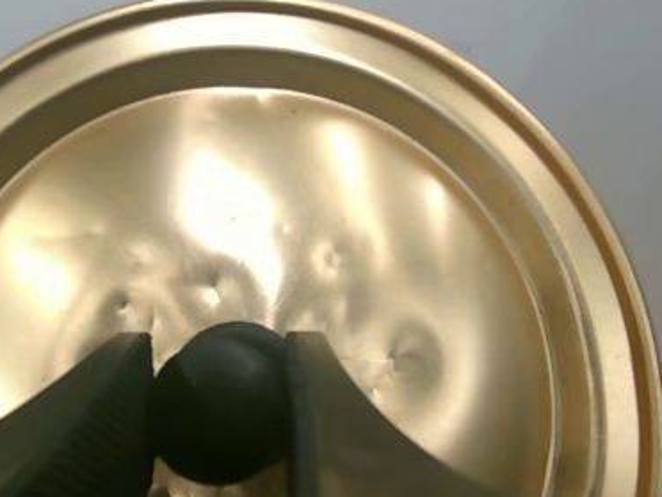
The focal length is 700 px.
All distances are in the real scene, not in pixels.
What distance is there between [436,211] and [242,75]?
5.2 centimetres

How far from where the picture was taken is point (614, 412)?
5.52 inches

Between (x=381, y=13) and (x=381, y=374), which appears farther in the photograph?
(x=381, y=13)

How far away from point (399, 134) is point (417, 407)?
2.27 inches

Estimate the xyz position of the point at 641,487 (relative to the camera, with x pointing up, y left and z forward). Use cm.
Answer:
(-4.5, -5.8, 13.9)

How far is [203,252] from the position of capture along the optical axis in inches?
5.82

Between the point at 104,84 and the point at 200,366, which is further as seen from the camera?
the point at 104,84

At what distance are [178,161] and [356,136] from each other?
40 millimetres

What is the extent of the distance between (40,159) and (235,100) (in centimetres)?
4.6

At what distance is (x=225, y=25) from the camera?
0.148 m

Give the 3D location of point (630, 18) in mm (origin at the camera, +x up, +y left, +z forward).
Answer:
(173, -226, 520)

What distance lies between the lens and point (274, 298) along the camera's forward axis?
0.481 ft

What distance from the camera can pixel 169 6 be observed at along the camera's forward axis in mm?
148

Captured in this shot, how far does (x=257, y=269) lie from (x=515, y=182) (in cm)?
5.6

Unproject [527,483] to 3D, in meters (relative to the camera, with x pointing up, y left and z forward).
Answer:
(-0.047, -0.039, 0.146)

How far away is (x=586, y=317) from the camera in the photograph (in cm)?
14.2

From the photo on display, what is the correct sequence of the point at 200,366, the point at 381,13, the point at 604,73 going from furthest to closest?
the point at 604,73 > the point at 381,13 > the point at 200,366

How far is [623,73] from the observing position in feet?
1.766

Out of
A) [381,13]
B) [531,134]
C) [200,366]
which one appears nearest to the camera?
[200,366]

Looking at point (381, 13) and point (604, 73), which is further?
point (604, 73)

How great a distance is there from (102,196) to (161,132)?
19 mm

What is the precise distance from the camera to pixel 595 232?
14.3 cm

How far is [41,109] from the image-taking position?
5.73 inches
